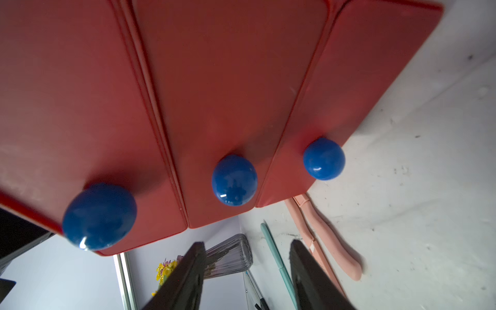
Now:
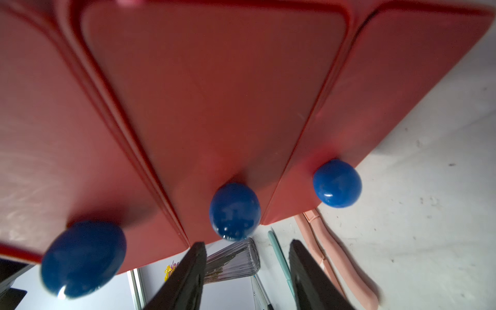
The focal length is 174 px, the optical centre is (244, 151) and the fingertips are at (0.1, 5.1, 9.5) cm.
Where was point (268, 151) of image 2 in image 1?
[264, 124]
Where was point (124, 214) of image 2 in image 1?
[135, 180]
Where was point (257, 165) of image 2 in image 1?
[254, 138]
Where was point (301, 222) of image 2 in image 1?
[292, 208]
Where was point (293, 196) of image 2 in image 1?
[285, 177]
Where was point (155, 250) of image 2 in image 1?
[158, 225]
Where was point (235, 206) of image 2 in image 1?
[235, 174]
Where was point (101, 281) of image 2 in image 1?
[115, 237]
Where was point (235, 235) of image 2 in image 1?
[235, 199]
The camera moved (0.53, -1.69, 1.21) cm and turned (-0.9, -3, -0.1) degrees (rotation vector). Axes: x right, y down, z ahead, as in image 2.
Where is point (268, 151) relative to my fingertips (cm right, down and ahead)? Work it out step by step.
Match in image 1: (264, 124)
Lens distortion: small, but non-square pixels can throw off triangulation
Estimated depth ≈ 9.1 cm
Right of the camera = (x − centre x) × depth ÷ focal length = (268 − 244) × 9.1 ÷ 174 = 1.3 cm
Down from the camera = (y − centre y) × depth ÷ focal length = (151 − 151) × 9.1 ÷ 174 = 0.0 cm
Offset = (right, down, depth) − fingertips = (1.3, 0.0, 9.1) − (0.1, 5.1, 9.5) = (1.2, -5.1, -0.4) cm
Would closing now pinch that exact spot? no
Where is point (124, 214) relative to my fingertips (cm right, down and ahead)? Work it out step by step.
Match in image 1: (135, 180)
Lens distortion: small, but non-square pixels can throw off triangulation
Estimated depth ≈ 9.3 cm
Right of the camera ≈ -6.4 cm
Down from the camera ≈ 3.1 cm
Offset = (right, down, depth) − fingertips = (-6.4, 3.1, 9.3) − (0.1, 5.1, 9.5) = (-6.5, -2.0, -0.2) cm
Would closing now pinch that exact spot? no
